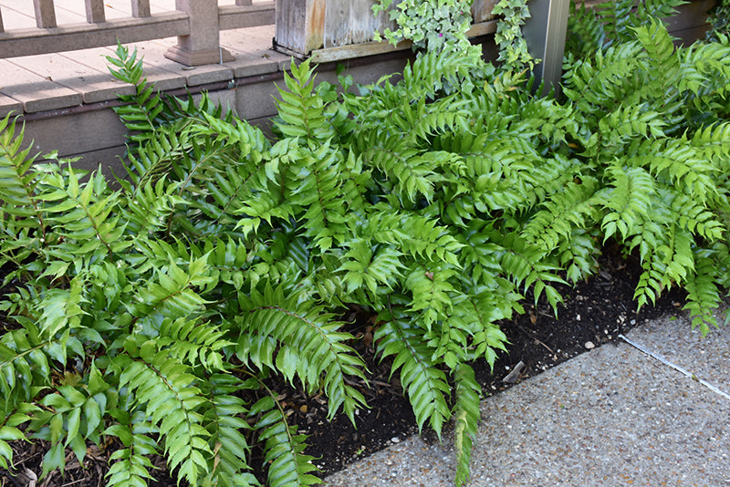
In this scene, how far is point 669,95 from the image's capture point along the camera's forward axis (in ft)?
11.8

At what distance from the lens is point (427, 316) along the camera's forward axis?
2.58 m

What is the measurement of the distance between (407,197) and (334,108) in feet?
1.87

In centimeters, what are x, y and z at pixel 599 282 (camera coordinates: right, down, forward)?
(133, 22, 370)

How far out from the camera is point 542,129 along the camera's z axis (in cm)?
349

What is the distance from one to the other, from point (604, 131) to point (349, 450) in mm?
2110

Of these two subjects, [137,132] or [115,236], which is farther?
[137,132]

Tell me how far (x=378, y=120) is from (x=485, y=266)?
898 mm

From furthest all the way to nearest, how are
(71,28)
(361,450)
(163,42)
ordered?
(163,42)
(71,28)
(361,450)

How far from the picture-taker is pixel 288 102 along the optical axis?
2.99 metres

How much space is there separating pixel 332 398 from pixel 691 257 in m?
1.97

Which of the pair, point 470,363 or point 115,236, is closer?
point 115,236

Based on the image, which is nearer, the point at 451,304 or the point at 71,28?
the point at 451,304

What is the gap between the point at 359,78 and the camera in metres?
4.06

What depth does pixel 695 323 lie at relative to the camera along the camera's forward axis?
334 centimetres

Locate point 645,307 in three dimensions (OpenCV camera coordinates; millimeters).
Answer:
(1561, 358, 3646)

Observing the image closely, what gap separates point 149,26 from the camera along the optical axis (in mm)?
3396

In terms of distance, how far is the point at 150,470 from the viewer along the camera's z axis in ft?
8.11

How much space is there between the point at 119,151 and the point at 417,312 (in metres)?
1.76

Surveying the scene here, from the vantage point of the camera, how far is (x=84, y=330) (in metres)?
2.28

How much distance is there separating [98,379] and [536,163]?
234 centimetres

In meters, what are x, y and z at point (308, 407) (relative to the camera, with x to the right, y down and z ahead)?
(-0.24, 0.69, 2.78)

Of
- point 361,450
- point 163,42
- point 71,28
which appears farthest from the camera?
point 163,42
